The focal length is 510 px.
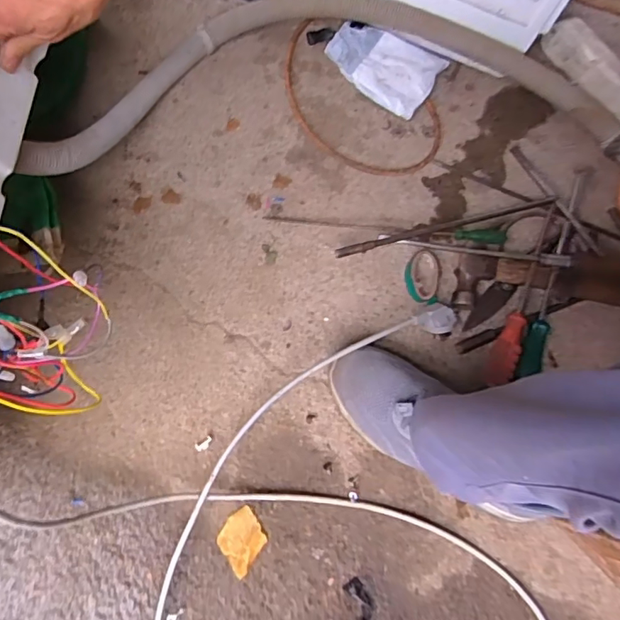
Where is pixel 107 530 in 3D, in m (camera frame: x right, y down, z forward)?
(-0.231, 0.246, 0.575)

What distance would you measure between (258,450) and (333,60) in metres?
0.534

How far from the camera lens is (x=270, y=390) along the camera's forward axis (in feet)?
2.076

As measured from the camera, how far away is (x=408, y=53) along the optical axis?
72.2 centimetres

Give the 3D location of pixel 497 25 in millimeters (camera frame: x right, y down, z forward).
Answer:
(246, -386, 703)

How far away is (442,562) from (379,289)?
1.016 feet

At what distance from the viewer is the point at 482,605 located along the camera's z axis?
2.070 ft

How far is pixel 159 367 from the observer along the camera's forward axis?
2.007 feet

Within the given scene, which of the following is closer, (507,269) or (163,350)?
(163,350)

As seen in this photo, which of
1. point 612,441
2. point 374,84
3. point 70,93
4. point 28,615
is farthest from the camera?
point 374,84

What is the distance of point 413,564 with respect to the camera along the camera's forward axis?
624mm

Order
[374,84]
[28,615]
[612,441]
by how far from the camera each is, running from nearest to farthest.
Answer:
1. [612,441]
2. [28,615]
3. [374,84]

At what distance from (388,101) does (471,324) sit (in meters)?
0.317

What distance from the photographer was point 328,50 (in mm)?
700

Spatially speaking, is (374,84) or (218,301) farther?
(374,84)

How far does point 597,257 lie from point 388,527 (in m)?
0.393

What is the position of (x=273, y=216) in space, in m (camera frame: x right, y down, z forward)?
(-0.052, -0.125, 0.668)

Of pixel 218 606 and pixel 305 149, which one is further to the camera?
pixel 305 149

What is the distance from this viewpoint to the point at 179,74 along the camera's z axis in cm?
65.9

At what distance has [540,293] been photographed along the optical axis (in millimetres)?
704

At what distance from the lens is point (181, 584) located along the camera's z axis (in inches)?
22.69

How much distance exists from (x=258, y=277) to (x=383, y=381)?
0.638 feet

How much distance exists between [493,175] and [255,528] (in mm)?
540
